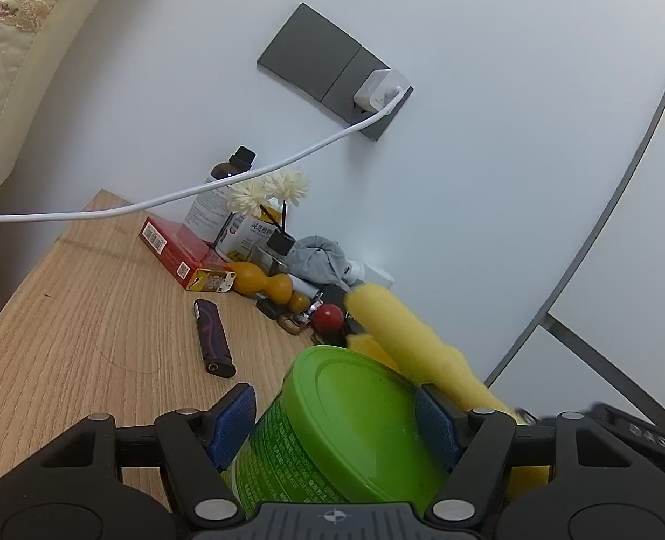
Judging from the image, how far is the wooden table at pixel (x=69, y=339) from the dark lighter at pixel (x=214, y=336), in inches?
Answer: approximately 4.0 in
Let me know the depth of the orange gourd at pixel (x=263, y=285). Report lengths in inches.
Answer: approximately 14.8 in
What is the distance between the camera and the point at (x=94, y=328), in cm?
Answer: approximately 19.8 cm
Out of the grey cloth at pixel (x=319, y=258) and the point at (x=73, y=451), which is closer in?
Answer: the point at (x=73, y=451)
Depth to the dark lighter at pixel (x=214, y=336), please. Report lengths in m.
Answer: approximately 0.258 m
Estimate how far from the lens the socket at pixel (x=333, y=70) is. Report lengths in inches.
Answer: approximately 16.4 in
